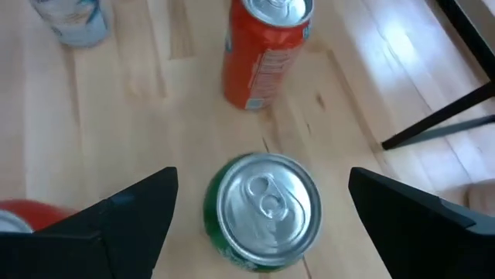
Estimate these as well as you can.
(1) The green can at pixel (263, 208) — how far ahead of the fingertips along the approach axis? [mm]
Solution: 7
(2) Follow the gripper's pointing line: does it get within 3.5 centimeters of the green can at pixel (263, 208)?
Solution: Yes.
